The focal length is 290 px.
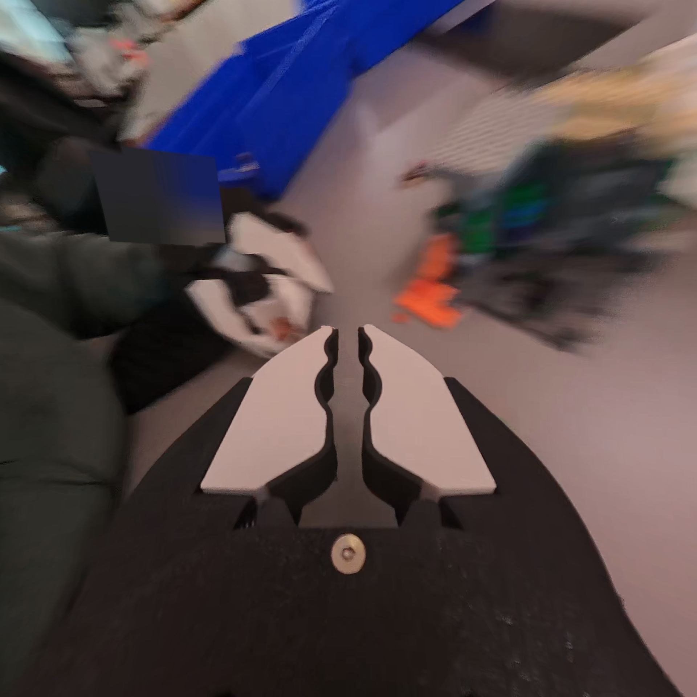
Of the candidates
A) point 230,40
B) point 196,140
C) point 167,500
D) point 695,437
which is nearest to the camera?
point 167,500

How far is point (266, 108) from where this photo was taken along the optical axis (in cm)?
35.8

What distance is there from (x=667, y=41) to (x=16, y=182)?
56.54 inches

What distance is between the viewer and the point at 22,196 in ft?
2.942

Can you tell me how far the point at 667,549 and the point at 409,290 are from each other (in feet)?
0.699

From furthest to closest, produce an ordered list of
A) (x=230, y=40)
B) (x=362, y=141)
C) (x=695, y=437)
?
(x=230, y=40)
(x=362, y=141)
(x=695, y=437)

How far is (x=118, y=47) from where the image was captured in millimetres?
3683

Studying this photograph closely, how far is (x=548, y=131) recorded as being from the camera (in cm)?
17.1

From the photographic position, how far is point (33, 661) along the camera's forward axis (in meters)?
0.184

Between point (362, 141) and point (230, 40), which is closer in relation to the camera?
point (362, 141)

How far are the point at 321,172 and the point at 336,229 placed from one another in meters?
0.130

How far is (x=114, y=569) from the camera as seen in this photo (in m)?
0.051

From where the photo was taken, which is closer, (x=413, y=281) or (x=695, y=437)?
(x=695, y=437)

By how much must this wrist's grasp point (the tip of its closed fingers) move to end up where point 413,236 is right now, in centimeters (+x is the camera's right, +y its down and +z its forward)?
(6.5, -10.2, 14.7)

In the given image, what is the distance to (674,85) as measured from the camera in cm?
14.5

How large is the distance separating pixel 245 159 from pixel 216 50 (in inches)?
24.17

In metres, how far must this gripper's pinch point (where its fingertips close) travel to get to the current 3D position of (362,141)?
0.385

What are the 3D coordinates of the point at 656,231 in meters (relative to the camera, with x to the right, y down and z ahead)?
(0.221, -0.084, 0.210)

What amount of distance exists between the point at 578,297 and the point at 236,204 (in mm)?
261

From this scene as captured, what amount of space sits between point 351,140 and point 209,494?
0.488 m

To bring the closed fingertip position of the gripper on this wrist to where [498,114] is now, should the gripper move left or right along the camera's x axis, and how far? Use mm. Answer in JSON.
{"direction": "right", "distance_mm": 91}

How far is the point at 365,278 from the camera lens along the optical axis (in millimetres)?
289

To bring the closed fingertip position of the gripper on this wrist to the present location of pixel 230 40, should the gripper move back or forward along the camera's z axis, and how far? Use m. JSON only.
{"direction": "forward", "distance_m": 0.670}

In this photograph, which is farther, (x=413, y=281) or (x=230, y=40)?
(x=230, y=40)

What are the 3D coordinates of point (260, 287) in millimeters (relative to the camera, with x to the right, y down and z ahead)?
(-95, -65, 313)

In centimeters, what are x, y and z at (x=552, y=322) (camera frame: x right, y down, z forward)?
(14.1, -1.8, 20.2)

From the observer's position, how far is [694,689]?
0.121m
